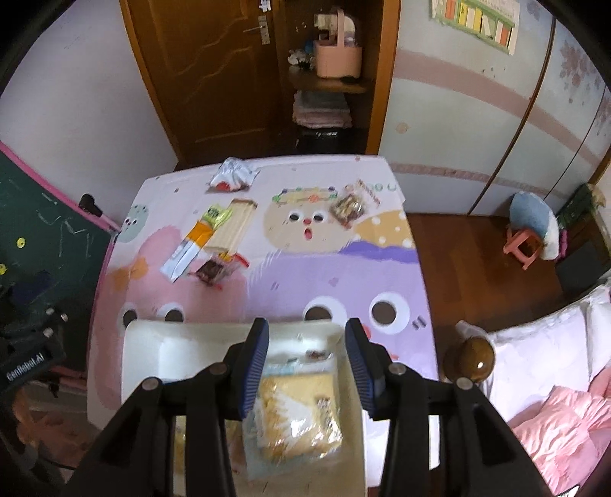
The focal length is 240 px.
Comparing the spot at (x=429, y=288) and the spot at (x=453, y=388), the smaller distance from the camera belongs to the spot at (x=453, y=388).
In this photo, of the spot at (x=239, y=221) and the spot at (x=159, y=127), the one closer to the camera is the spot at (x=239, y=221).
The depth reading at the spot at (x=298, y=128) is 104 centimetres.
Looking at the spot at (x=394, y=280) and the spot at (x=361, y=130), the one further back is the spot at (x=361, y=130).
